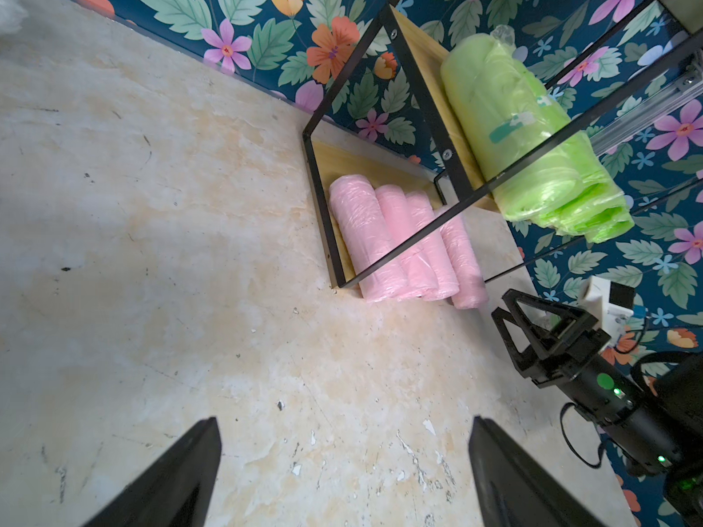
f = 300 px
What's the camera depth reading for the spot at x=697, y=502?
About 24.0 cm

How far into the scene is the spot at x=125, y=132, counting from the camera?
About 26.7 cm

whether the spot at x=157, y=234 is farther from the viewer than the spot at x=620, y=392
No

